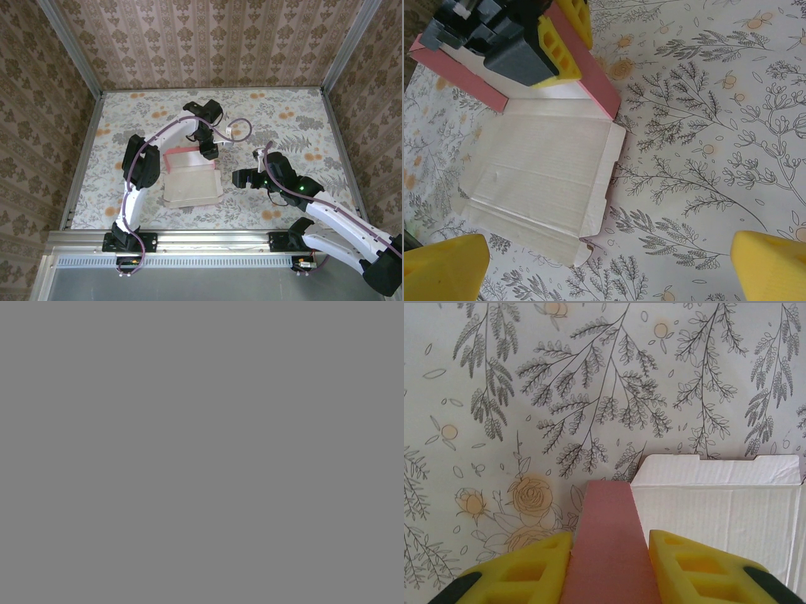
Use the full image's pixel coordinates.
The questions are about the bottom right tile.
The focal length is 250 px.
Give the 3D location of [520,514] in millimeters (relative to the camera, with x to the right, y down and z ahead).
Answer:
(-59, 41, 166)

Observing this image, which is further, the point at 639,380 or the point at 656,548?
the point at 639,380

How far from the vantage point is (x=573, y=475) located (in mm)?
167

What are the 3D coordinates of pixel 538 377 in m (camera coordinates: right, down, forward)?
(-0.043, -0.048, 0.152)

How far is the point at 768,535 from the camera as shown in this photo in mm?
197

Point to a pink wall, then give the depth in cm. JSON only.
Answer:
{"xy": [608, 517], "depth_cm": 11.1}

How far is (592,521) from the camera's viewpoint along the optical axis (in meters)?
0.105

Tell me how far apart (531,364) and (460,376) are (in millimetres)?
42

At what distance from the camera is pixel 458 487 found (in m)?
0.157

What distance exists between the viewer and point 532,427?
6.19 inches

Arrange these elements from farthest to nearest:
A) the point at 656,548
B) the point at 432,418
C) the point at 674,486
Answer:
the point at 674,486
the point at 432,418
the point at 656,548

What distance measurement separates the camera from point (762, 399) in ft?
0.579

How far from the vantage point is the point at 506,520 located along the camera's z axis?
16.6 cm

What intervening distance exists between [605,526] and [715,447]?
11.5cm

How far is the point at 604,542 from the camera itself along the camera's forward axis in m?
0.090

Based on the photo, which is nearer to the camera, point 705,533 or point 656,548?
point 656,548

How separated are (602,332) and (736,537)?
18.3 centimetres

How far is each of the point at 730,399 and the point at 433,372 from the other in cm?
19.3
